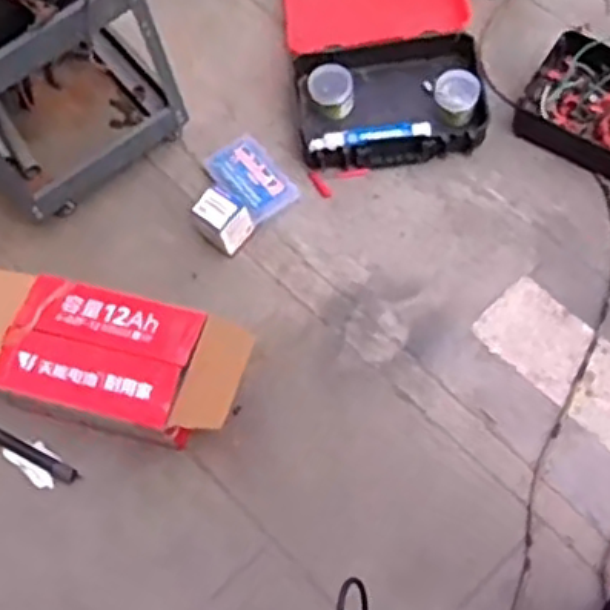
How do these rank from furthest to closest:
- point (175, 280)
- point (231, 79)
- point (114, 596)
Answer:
point (231, 79) → point (175, 280) → point (114, 596)

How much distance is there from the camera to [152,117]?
156.9 cm

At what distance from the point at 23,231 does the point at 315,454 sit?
2.216 feet

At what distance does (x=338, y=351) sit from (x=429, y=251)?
251 mm

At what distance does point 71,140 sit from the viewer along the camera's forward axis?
1.628 meters

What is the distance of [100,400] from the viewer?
1.341 meters

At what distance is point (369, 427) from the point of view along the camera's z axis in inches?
55.37

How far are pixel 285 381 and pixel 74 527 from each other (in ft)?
1.354

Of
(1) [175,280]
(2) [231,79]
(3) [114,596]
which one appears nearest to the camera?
(3) [114,596]

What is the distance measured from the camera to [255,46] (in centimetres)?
172.9

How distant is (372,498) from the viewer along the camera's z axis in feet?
4.432

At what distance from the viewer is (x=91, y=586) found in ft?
4.333

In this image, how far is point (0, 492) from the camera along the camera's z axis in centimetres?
139.3

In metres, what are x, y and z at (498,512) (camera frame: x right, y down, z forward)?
(0.306, 0.327, 1.321)

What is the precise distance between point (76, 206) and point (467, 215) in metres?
0.714

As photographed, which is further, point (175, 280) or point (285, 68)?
point (285, 68)

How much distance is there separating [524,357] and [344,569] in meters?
0.465

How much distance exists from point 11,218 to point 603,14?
120.0cm

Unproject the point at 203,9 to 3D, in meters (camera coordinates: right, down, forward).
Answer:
(-0.198, -0.579, 1.758)

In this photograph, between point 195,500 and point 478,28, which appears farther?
point 478,28

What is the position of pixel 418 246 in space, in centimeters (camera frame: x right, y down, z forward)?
(20.4, -10.3, 154.1)

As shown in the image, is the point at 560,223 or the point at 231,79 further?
the point at 231,79

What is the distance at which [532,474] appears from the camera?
1340 mm
